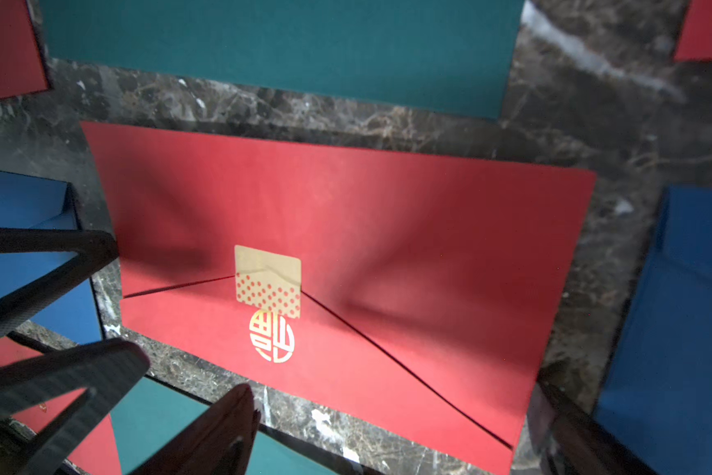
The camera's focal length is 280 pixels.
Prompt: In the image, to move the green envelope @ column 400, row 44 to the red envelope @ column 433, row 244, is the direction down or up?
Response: Down

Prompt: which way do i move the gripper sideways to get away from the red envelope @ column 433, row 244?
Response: Left

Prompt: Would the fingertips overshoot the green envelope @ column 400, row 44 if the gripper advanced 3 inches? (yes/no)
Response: Yes

